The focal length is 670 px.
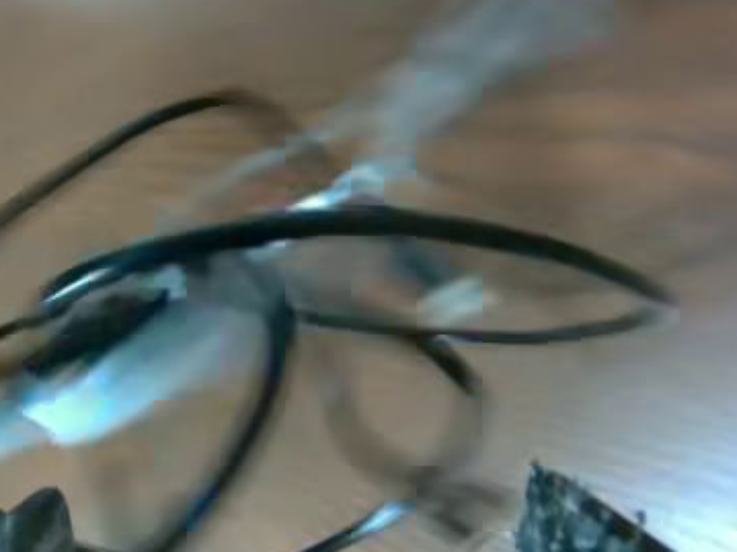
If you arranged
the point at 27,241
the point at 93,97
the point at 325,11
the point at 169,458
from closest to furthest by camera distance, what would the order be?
the point at 325,11
the point at 169,458
the point at 93,97
the point at 27,241

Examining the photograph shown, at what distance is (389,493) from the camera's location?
1.016 feet

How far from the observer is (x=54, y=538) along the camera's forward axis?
9.1 cm

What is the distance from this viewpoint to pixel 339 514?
33.6 cm

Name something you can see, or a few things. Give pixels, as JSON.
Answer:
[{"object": "white cord", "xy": [111, 384]}]

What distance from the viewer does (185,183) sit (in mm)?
457

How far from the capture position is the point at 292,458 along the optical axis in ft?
1.199

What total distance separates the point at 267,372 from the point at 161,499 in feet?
0.622

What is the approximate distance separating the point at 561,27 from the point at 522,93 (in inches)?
0.98

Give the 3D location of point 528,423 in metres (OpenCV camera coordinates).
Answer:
(0.059, 0.055, 0.256)

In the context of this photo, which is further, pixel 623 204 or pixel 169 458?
pixel 169 458

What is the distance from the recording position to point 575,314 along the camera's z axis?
0.243 meters

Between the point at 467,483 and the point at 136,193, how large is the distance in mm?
362

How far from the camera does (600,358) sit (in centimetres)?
23.6

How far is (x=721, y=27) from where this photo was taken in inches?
8.30

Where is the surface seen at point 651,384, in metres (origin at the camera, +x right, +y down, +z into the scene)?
(0.089, 0.035, 0.224)

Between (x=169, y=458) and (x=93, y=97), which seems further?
(x=93, y=97)

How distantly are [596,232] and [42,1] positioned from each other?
2.279 feet
